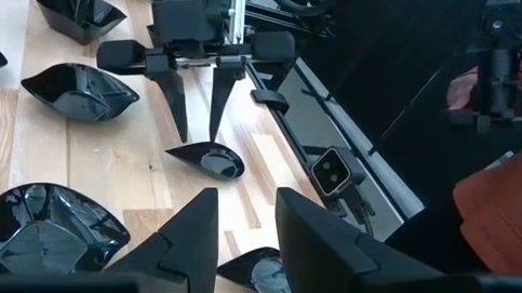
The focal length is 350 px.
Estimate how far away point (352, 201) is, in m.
0.385
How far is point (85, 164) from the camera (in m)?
0.321
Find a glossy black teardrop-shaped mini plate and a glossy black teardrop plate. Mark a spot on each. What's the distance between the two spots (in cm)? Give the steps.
Glossy black teardrop-shaped mini plate: at (43, 231), depth ≈ 24.1 cm
Glossy black teardrop plate: at (77, 89), depth ≈ 34.8 cm
Offset in the image plane ≈ 11.7 cm
Depth offset = 34.8 − 24.1 = 10.7 cm
Straight-line distance = √(offset in the image plane² + depth offset²) = √(11.7² + 10.7²) = 15.9 cm
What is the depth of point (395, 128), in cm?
211.1
